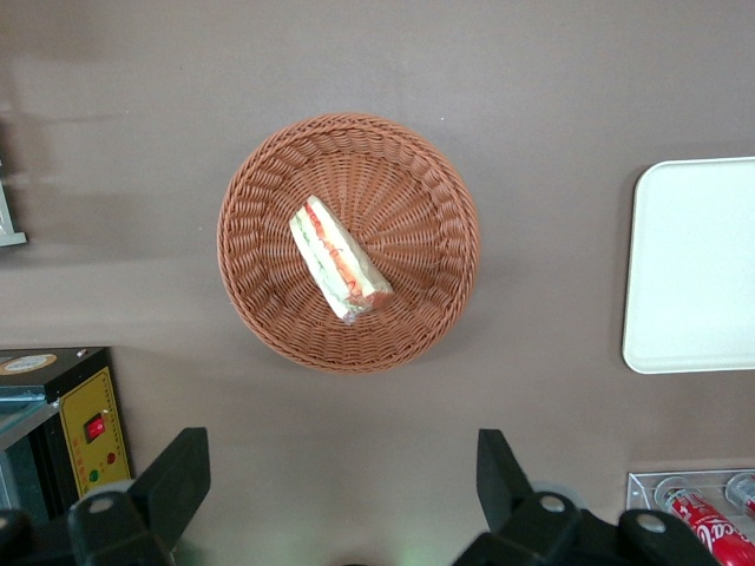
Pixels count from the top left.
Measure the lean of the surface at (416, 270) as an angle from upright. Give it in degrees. 89°
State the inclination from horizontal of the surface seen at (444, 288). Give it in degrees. 60°
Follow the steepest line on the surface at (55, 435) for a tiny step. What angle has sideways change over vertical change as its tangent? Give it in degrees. 3°
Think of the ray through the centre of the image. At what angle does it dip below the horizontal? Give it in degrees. 77°
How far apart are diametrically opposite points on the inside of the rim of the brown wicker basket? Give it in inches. 11 inches
